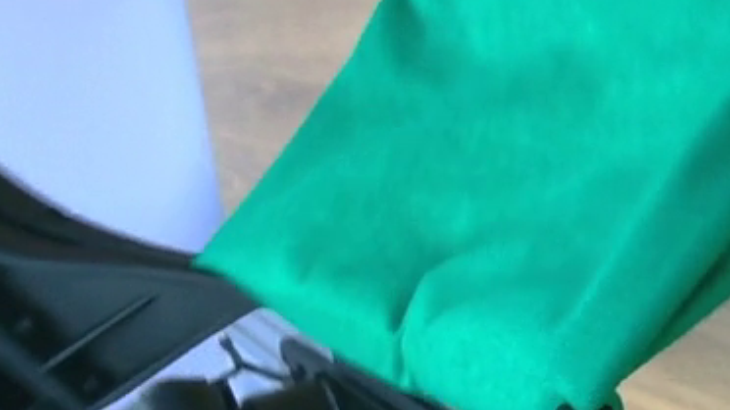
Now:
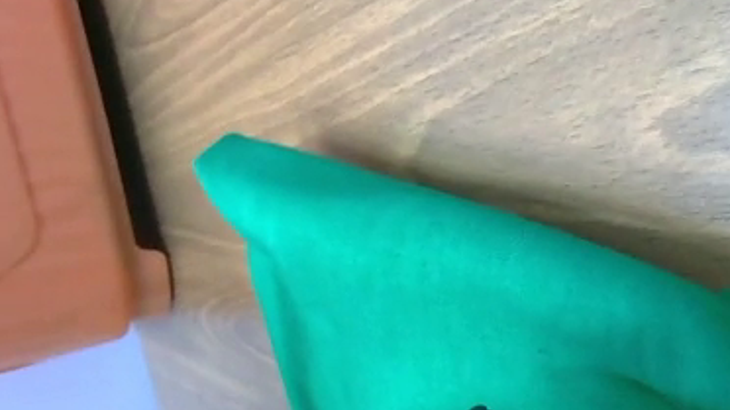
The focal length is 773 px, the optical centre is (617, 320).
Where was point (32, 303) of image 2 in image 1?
out of view
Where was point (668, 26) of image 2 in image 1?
out of view
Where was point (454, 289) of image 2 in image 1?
out of view
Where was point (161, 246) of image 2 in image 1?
out of view
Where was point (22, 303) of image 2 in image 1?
out of view
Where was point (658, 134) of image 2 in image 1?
out of view
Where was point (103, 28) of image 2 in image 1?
out of view
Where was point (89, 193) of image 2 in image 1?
out of view
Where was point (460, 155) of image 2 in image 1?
out of view
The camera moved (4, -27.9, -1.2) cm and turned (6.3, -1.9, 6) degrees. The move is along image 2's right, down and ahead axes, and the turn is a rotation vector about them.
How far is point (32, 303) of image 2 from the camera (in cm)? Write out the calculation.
Same point in image 1: out of view, so can't triangulate
Depth: about 44.4 cm
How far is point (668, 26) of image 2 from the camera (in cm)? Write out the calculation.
Same point in image 1: out of view, so can't triangulate
Depth: about 14.7 cm
